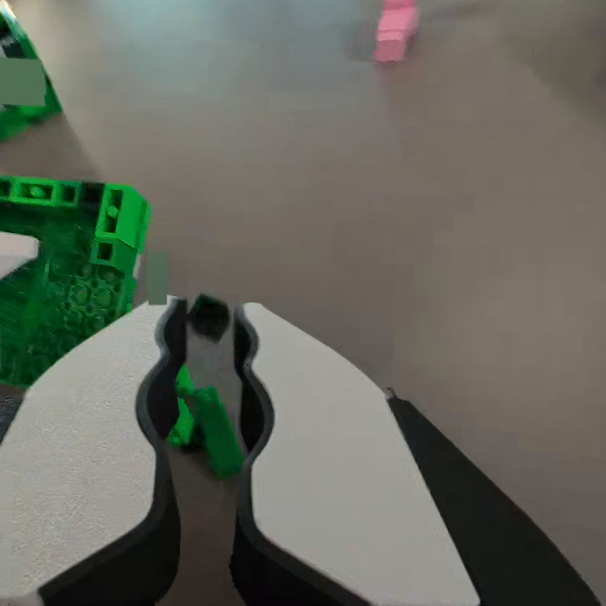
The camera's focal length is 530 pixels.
Distance of the surface at column 162, row 227 from the lens? Answer in cm. Roughly is fine. Digits only.
26
Depth order question: does the surface at column 224, row 180 come after the surface at column 264, row 360 going away from the camera?
yes
Give me the range from the camera to the surface at column 53, row 138. Answer in cm. Roughly is fine. Digits only.
32
How far away from the viewer does the surface at column 77, row 127 sit? Answer in cm. Roughly is fine. Digits only.
32
For this image, determine the depth of the surface at column 494, row 38. Answer in cm. Roughly is fine. Digits only.
32
From the camera's point of view, is the surface at column 285, row 300 more than 40 cm away?
no
dist the surface at column 77, row 127 to the surface at column 224, row 180? Answer in cm. Roughly is fine. Digits only.
12
